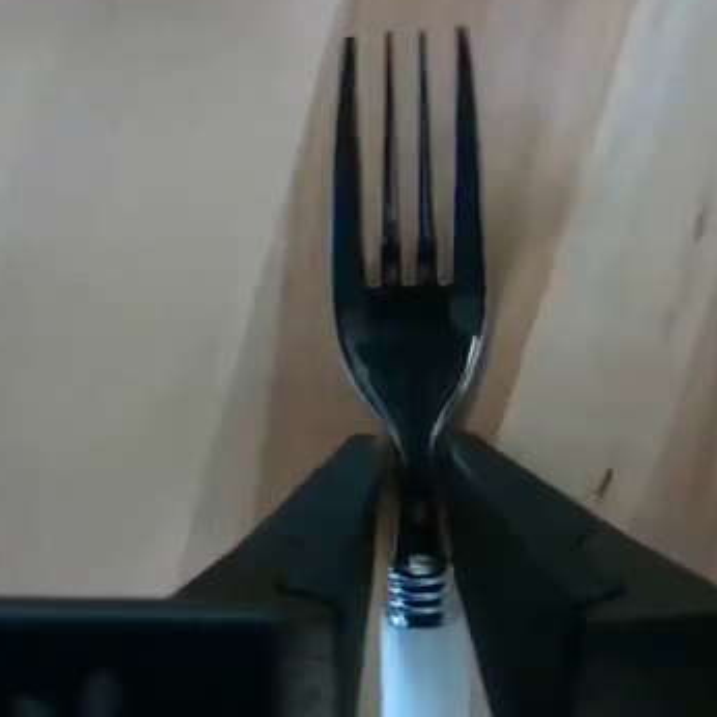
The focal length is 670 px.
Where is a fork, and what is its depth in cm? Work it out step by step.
Location: (407, 324)
Opposite edges: (348, 374), (475, 368)
Size in the image = sqrt((475 - 348)^2 + (374 - 368)^2) = 127 px
True size: about 1.8 cm
Depth = focal length * true size / size in the image = 670 * 1.8 / 127 = 9.5 cm
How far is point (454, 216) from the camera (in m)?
0.092
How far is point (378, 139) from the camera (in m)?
0.093
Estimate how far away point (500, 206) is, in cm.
9.6
